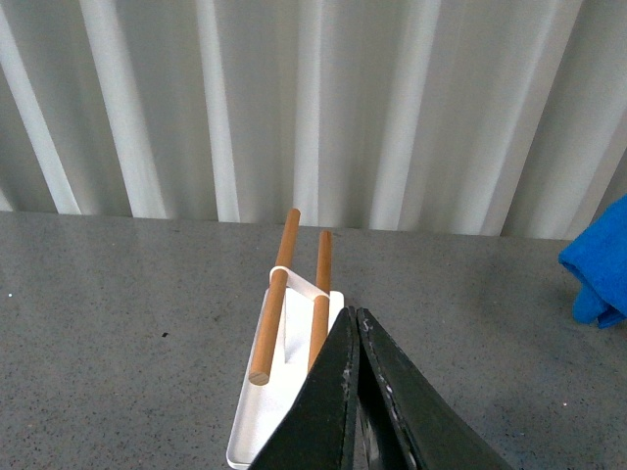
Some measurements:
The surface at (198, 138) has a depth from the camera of 65.1 centimetres.
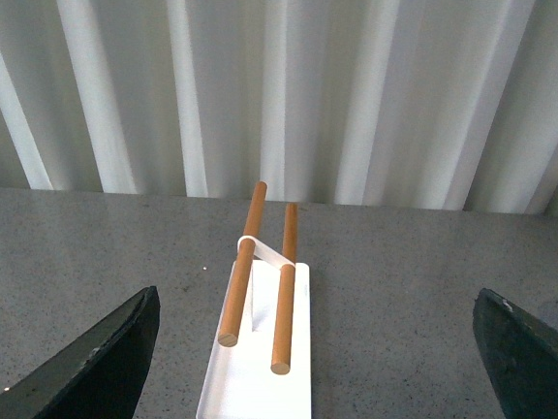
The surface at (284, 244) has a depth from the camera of 42.4 centimetres.
